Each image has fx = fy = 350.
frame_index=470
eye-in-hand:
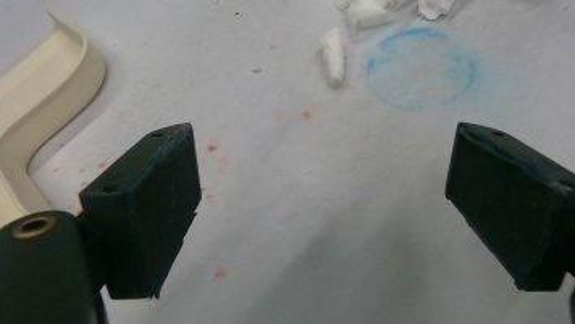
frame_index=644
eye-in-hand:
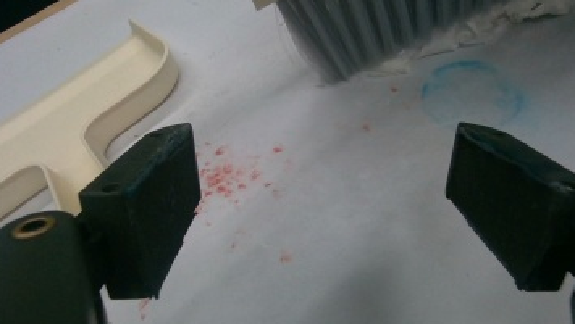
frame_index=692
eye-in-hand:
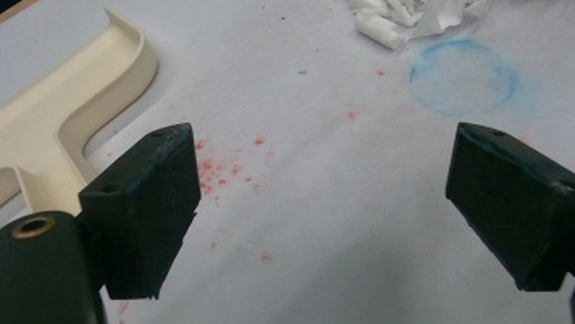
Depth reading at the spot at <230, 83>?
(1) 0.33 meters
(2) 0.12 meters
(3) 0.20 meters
(3)
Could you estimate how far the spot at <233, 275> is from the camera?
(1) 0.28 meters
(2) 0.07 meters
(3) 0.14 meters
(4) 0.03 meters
(3)
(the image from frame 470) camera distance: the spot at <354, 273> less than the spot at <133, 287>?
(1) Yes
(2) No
(2)
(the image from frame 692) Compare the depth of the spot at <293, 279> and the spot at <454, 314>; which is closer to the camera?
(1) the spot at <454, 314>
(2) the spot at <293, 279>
(1)
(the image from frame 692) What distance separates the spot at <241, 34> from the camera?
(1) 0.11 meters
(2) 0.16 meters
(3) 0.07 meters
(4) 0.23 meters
(4)
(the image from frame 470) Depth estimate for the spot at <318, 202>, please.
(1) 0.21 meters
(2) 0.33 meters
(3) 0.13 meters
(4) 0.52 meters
(3)
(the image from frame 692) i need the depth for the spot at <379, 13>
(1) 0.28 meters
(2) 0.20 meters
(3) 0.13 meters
(2)
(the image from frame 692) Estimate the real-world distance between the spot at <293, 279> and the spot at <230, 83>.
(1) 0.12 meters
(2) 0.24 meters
(1)
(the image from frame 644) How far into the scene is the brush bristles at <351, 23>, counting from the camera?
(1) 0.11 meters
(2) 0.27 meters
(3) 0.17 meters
(3)
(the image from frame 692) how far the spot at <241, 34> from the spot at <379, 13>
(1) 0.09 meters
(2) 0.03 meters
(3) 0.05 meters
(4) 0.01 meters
(1)
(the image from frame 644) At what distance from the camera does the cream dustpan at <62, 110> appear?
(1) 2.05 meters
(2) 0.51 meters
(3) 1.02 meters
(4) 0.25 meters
(4)
